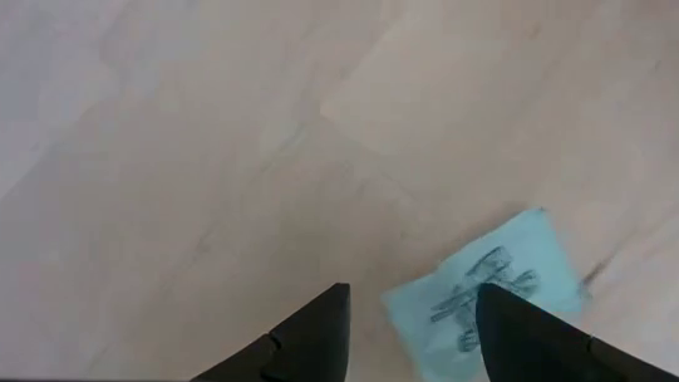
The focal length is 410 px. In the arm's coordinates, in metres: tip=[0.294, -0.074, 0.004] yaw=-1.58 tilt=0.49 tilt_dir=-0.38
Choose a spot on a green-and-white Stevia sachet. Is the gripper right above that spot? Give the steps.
Green-and-white Stevia sachet: pixel (461, 279)
Spot straight below the gripper: (381, 296)
Gap right in the picture ≈ 0.027 m
Gap up in the picture ≈ 0.004 m
Picture right, in the arm's axes = (cos(yaw), sin(yaw)) = (cos(-1.58), sin(-1.58)) = (-0.009, -1.000)
Picture up, in the arm's axes = (-sin(yaw), cos(yaw)) = (1.000, -0.009)
Move = gap right * picture right + gap up * picture up = 0.027 * (-0.009, -1.000) + 0.004 * (1.000, -0.009) = (0.004, -0.027) m
New position = tip + move = (0.294, -0.074) + (0.004, -0.027) = (0.298, -0.101) m
Length of the move = sqrt(0.004^2 + (-0.027)^2) = 0.027 m
Lined up (within 0.02 m)? 0.027 >= 0.02, so no
